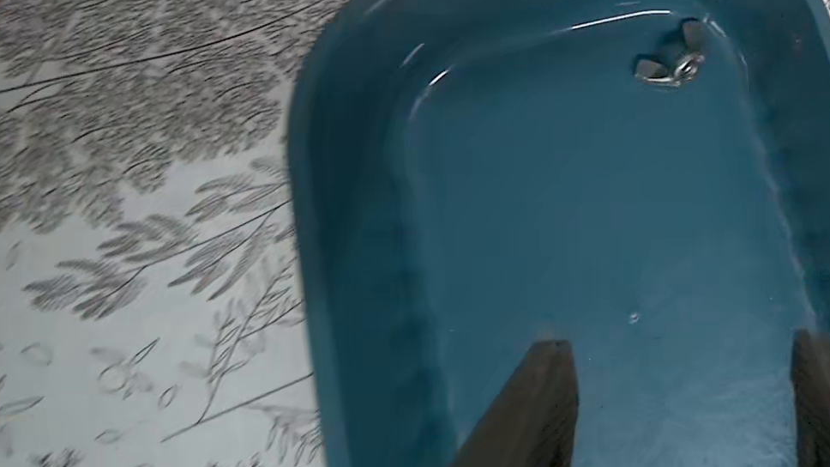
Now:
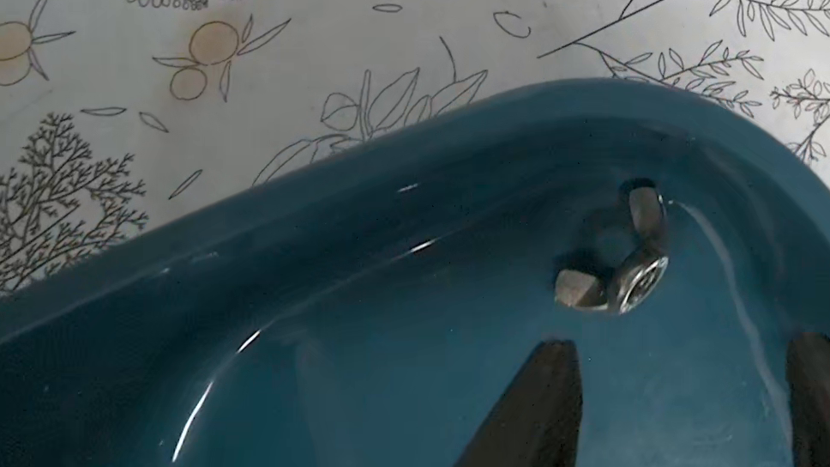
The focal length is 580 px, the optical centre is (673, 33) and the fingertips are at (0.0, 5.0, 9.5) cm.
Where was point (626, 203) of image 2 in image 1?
[682, 28]
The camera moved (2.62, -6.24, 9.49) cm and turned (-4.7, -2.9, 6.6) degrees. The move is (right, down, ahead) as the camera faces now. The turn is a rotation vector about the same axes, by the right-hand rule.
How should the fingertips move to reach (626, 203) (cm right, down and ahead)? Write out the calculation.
Match in image 1: (682, 28)
Lens distortion: small
With the camera's turn undone = (682, 28) rotated by (4.7, 2.9, -6.6) degrees = (708, -22)
Parallax in y = -22 - 203 = -225 px
Pixels from centre = -22 - 33 = -55 px
Depth = (focal length * move down - pixels from centre * move ahead) / parallax = (580 * (-6.24) - (-55) * 9.49) / (-225) = (-3619.2 - (-521.95)) / (-225) = -3097.25 / (-225) = 13.8 cm
Right of the camera ~ -1.1 cm
Down from the camera ~ 3.8 cm
Offset = (right, down, depth) - fingertips = (-1.1, 3.8, 13.8) - (0.0, 5.0, 9.5) = (-1.1, -1.2, 4.3) cm
Would closing now pinch that exact spot? no
